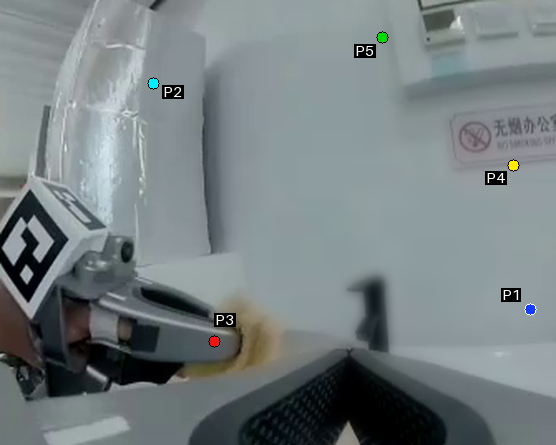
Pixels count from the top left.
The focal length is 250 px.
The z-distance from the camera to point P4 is 0.33 metres.
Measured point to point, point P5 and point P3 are 0.67 metres apart.
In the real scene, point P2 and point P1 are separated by 1.01 metres, point to point.
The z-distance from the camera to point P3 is 0.17 metres.
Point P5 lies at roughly 0.48 metres from the camera.
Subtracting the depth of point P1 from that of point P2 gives 0.31 metres.
